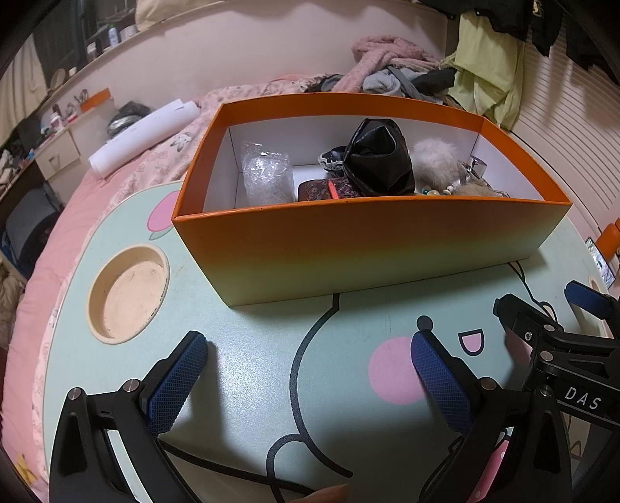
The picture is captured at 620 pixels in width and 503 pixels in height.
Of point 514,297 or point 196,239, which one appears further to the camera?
point 514,297

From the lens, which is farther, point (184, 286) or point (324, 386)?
point (184, 286)

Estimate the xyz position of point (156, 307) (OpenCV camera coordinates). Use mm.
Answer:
(-95, 33, 123)

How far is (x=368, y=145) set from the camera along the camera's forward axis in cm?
11.6

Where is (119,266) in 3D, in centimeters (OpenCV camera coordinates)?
(-15.2, 1.0, 14.7)

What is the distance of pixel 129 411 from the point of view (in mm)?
45

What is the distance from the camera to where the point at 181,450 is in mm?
73

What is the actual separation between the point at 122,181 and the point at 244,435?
86.9 centimetres

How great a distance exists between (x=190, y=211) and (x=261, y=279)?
4.3cm

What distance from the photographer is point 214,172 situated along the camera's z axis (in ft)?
0.39

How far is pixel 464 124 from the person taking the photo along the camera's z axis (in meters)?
0.17

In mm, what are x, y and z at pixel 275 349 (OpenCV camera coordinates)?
(-17, 48, 109)

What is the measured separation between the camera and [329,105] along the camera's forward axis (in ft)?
0.51

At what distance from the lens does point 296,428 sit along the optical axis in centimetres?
8.5

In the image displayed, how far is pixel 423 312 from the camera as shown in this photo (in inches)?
4.68

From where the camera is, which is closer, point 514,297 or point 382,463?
point 382,463

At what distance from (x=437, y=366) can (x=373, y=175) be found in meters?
0.10

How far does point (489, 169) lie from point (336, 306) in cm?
20.1

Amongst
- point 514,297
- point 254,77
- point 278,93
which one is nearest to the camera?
point 514,297

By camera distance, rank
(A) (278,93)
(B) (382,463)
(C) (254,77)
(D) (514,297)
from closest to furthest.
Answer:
(B) (382,463), (D) (514,297), (A) (278,93), (C) (254,77)

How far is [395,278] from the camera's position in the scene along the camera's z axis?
123mm

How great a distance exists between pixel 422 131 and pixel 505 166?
0.282 ft

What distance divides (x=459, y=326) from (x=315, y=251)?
0.307 feet
